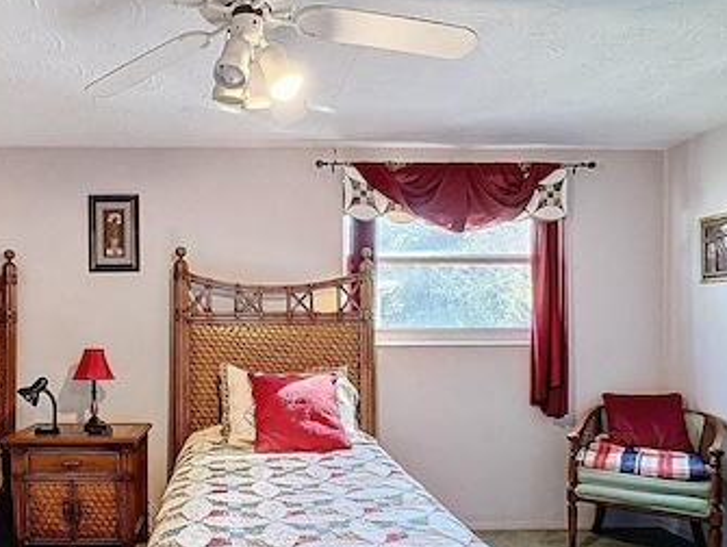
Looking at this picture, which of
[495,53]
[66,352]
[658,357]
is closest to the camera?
[495,53]

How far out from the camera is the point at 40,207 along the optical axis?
12.4ft

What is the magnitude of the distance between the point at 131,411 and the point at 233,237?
121 centimetres

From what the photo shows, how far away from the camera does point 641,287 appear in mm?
4464

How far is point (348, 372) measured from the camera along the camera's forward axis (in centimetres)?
394

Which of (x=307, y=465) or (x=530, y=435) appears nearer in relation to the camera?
(x=307, y=465)

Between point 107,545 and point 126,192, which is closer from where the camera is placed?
point 107,545

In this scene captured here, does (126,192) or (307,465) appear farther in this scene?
(126,192)

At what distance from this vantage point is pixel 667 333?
445 cm

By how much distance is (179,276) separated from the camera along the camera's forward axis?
383 cm

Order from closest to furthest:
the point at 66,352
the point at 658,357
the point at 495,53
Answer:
the point at 495,53
the point at 66,352
the point at 658,357

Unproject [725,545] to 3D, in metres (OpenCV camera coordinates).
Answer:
(1.93, 1.50, 3.92)

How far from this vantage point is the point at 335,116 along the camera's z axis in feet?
11.6

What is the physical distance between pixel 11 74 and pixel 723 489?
4101mm

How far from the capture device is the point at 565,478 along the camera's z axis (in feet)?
14.0

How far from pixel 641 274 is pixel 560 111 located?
4.42 ft

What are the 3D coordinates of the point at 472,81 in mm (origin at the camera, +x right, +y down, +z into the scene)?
(455, -847, 3169)

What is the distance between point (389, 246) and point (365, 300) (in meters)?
0.42

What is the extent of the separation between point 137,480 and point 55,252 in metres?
1.45

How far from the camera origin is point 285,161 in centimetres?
408

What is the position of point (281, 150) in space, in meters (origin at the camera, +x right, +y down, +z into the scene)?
(-0.52, -0.74, 4.09)

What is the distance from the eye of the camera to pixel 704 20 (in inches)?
105

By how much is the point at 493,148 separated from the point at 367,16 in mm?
2597
